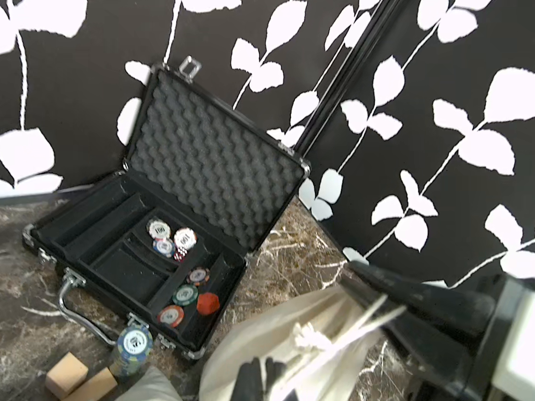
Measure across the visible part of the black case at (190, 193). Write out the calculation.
Actual span ≈ 32.7 cm
Opposite edges: (104, 304), (248, 121)
Span in pixels = √((248 − 104)² + (304 − 121)²) = 233 px
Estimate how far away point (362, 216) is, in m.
0.866
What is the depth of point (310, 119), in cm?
91.6
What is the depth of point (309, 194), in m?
0.984
